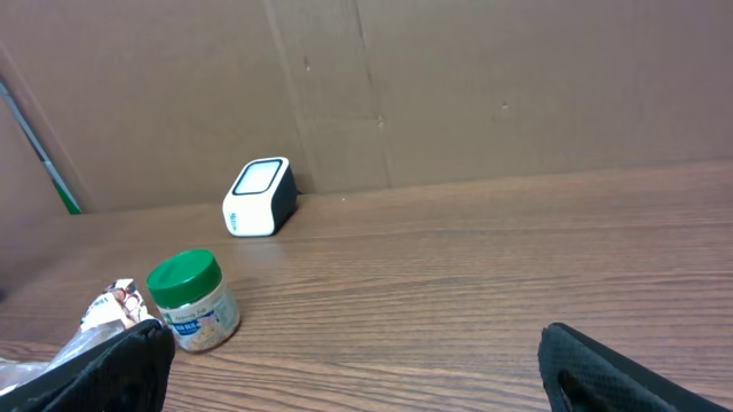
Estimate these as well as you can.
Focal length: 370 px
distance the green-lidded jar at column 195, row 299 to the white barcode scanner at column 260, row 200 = 23.4 cm.
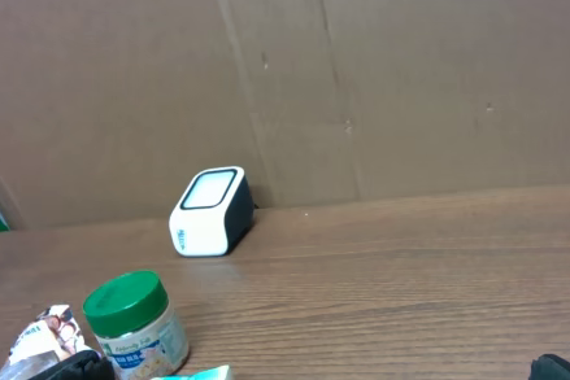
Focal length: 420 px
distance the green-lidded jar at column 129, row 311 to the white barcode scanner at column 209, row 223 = 23.0 cm.
